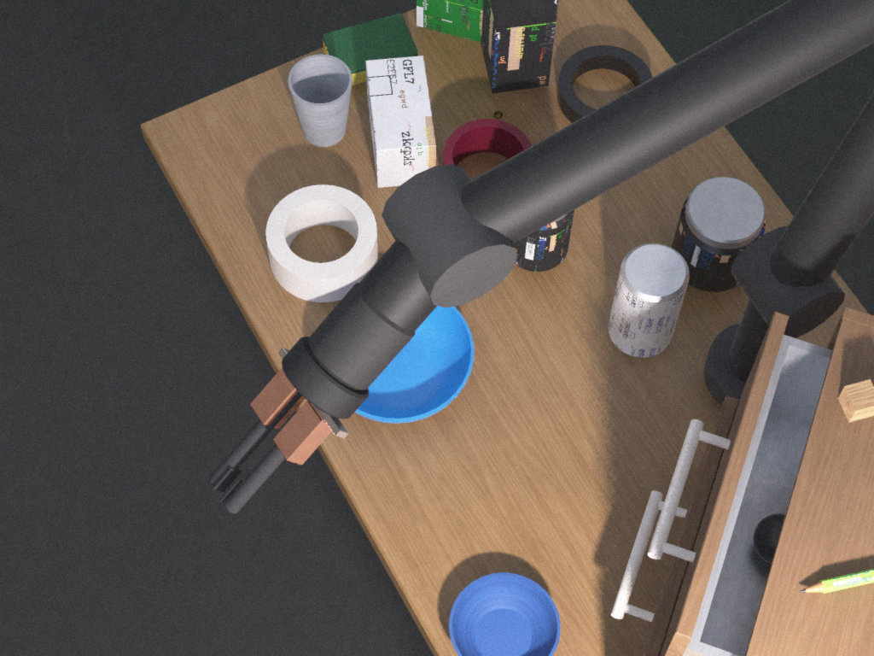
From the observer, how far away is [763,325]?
1478mm

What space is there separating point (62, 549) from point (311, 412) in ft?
4.641

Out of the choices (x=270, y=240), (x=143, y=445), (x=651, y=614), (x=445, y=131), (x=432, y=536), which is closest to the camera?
(x=651, y=614)

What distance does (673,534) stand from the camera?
5.043 feet

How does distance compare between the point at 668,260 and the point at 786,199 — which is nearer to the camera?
the point at 668,260

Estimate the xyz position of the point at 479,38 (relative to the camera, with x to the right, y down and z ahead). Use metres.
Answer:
(0.048, -0.327, 1.811)

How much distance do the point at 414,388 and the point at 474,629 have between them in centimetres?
25.5

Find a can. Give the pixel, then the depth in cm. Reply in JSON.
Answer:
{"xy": [648, 300], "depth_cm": 152.3}

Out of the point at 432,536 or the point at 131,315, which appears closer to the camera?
the point at 432,536

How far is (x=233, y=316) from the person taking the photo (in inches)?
105.91

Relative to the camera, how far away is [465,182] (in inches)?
45.80

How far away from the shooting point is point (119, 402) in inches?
102.80

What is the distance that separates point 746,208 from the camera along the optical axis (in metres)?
1.598

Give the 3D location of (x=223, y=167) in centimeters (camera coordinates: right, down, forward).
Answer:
(-23.1, -17.3, 173.3)

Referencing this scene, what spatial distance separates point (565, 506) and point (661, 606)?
0.230 meters

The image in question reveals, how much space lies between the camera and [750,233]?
5.198ft

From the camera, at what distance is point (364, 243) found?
1.633 meters

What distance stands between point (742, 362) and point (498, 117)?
0.408 meters
